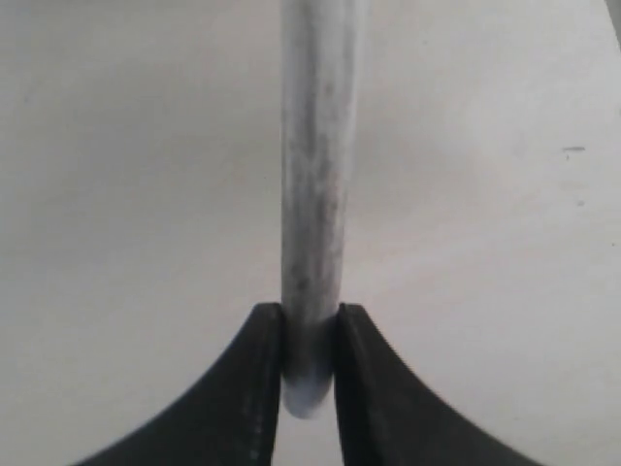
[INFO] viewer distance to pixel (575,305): 0.294 meters
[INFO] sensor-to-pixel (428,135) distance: 0.275 meters
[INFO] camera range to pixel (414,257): 0.284 meters
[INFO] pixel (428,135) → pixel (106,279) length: 0.201 meters
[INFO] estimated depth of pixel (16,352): 0.276 meters
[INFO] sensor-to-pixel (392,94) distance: 0.270 meters
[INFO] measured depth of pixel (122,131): 0.264 meters
